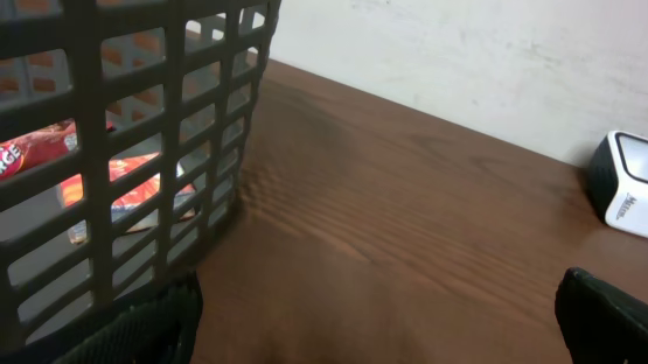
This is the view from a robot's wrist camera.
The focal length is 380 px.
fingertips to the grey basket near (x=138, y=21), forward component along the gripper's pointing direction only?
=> 0.066 m
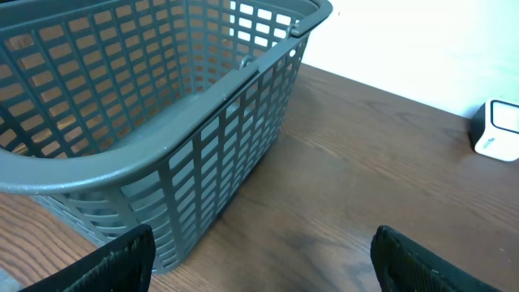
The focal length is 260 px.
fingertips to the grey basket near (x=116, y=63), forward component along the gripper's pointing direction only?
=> 0.353 m
